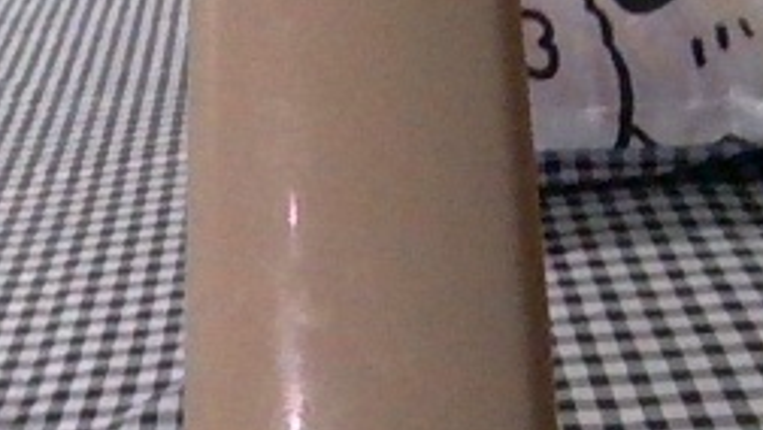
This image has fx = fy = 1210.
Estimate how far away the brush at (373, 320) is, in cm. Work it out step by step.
Physical size ≈ 2.4 cm
Opposite edges: (190, 326), (547, 315)
Apparent size = √((547 − 190)² + (326 − 315)²) = 357 px
Distance from the camera = focal length × physical size / apparent size = 1210 × 2.4 / 357 = 8.1 cm
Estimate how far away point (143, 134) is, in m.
0.995
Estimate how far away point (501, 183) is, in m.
0.082
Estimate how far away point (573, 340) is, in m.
0.677
